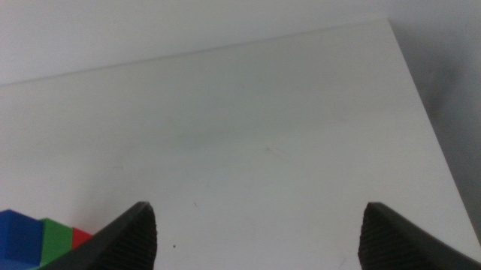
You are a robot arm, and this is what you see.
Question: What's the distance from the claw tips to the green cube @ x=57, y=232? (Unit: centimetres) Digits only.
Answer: 36

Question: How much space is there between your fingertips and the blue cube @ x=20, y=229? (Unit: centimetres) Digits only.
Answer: 34

